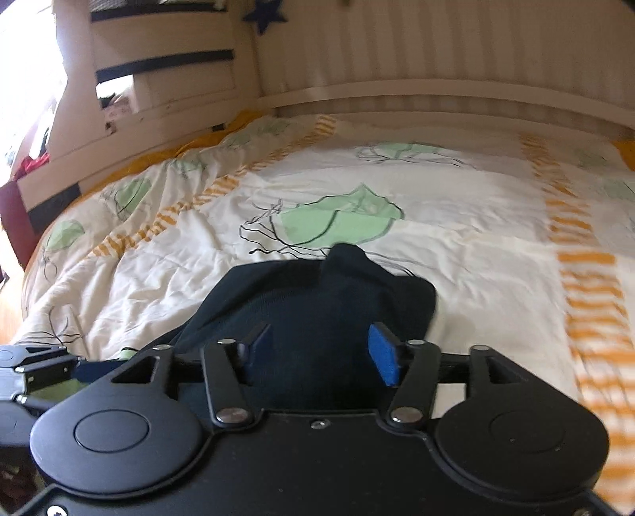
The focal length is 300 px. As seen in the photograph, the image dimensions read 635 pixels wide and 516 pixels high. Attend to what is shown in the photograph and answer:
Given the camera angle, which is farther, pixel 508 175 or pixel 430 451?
pixel 508 175

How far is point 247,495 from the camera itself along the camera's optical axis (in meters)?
0.035

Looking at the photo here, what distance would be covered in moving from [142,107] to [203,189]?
1.790 ft

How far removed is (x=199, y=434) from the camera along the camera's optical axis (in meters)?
0.047

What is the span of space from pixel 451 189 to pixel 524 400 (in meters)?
0.565

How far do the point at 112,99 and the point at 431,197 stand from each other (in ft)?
3.728

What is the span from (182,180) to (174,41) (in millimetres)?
721

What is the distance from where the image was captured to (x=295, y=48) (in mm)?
1137

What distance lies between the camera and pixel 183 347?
20.8 cm

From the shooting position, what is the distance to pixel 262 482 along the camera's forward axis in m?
0.039

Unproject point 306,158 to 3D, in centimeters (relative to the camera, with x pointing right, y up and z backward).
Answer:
(-4.8, 31.9, -88.9)

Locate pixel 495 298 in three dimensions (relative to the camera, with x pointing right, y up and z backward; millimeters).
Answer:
(195, -43, -288)

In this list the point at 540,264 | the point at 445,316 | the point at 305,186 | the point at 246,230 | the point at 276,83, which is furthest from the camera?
the point at 276,83

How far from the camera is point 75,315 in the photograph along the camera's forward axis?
0.307 metres

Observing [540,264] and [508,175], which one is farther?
[508,175]

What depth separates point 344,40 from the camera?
1.020 meters

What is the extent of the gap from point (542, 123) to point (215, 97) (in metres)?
1.383

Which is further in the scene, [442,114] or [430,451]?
[442,114]

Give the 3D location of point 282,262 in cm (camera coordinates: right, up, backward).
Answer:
(-3.9, -0.2, -29.9)

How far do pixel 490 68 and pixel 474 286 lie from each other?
1.004 metres

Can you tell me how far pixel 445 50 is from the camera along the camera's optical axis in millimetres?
849

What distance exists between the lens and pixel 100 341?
295 millimetres

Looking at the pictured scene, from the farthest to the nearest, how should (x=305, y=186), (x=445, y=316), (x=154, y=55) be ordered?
(x=154, y=55) → (x=305, y=186) → (x=445, y=316)
